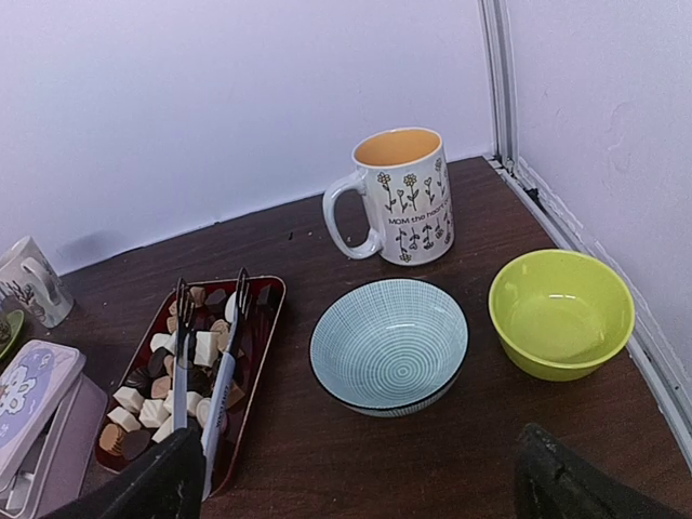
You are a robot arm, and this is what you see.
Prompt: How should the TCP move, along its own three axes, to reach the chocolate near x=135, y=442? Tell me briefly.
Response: Approximately 19.4 cm left, 16.8 cm down and 10.7 cm forward.

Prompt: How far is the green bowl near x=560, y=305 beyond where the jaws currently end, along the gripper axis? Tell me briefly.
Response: Looks like 17.6 cm.

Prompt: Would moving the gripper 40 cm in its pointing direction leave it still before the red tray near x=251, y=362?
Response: no

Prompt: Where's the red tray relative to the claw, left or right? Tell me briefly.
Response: Going by the photo, left.

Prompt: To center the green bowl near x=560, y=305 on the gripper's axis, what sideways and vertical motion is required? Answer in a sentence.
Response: The in-plane displacement from the gripper axis to the green bowl near x=560, y=305 amounts to 17.7 cm right and 6.3 cm down.

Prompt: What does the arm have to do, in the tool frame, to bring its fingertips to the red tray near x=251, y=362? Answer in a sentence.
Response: In gripper coordinates, the offset from the fingertips to the red tray near x=251, y=362 is 9.5 cm left, 13.2 cm down and 19.3 cm forward.

